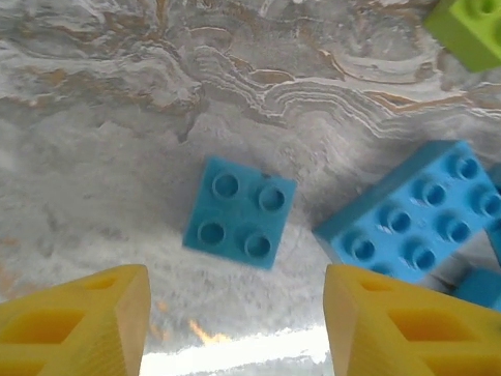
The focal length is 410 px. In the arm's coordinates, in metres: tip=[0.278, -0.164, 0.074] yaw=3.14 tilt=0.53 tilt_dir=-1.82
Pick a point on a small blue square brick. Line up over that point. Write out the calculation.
Small blue square brick: at (238, 211)
Where the gripper would land: (218, 248)
Error right in the picture ≈ 0.007 m
Error up in the picture ≈ 0.012 m
Picture right, in the arm's axes = (cos(yaw), sin(yaw)) = (cos(3.14), sin(3.14)) = (-1.000, 0.002)
Picture up, in the arm's axes = (-sin(yaw), cos(yaw)) = (-0.002, -1.000)
Move = error right × picture right + error up × picture up = 0.007 × (-1.000, 0.002) + 0.012 × (-0.002, -1.000) = (-0.007, -0.012) m
Target = tip + move = (0.278, -0.164) + (-0.007, -0.012) = (0.271, -0.176) m
Length of the move = √((-0.007)² + (-0.012)²) = 0.014 m
Lined up already (within 0.02 m)? 0.014 < 0.02, so yes
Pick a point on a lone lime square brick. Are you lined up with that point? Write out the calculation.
Lone lime square brick: at (492, 11)
Where the gripper would land: (218, 248)
Error right in the picture ≈ 0.101 m
Error up in the picture ≈ 0.083 m
Picture right, in the arm's axes = (cos(yaw), sin(yaw)) = (cos(3.14), sin(3.14)) = (-1.000, 0.002)
Picture up, in the arm's axes = (-sin(yaw), cos(yaw)) = (-0.002, -1.000)
Move = error right × picture right + error up × picture up = 0.101 × (-1.000, 0.002) + 0.083 × (-0.002, -1.000) = (-0.101, -0.083) m
Target = tip + move = (0.278, -0.164) + (-0.101, -0.083) = (0.177, -0.247) m
Length of the move = √((-0.101)² + (-0.083)²) = 0.131 m
Lined up (within 0.02 m)? 0.131 ≥ 0.02, so no
